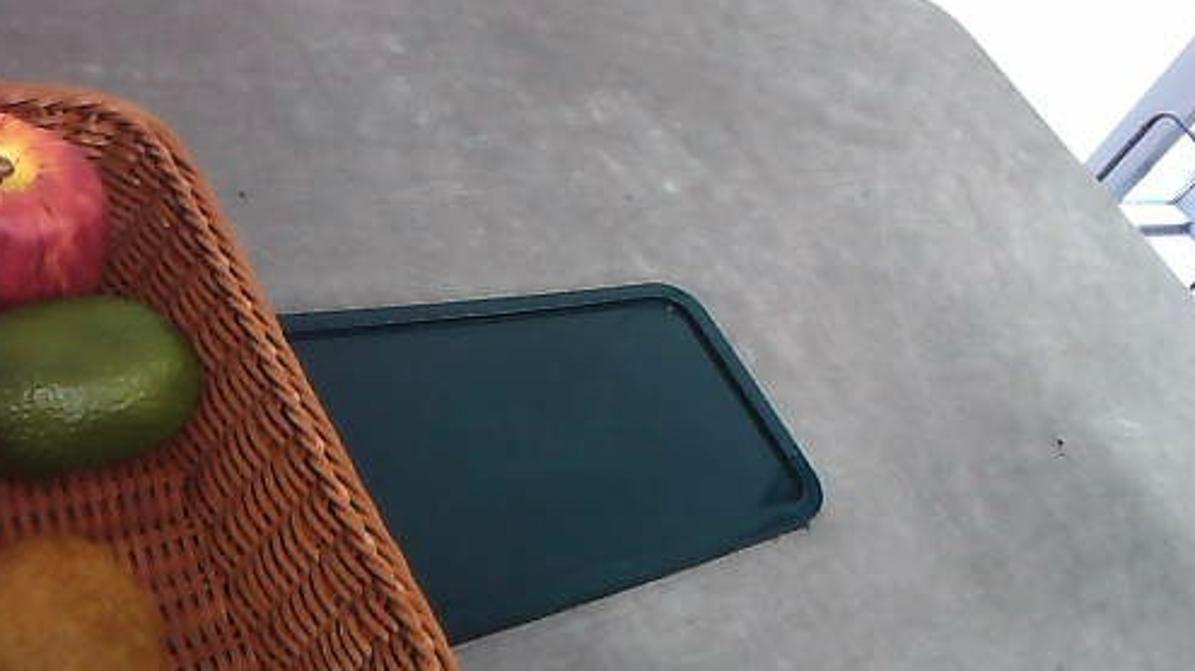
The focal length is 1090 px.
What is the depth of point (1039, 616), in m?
0.615
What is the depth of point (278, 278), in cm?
48.6
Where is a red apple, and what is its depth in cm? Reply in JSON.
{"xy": [39, 223], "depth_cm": 35.4}
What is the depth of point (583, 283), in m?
0.589
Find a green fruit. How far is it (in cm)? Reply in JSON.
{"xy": [80, 384], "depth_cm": 34.5}
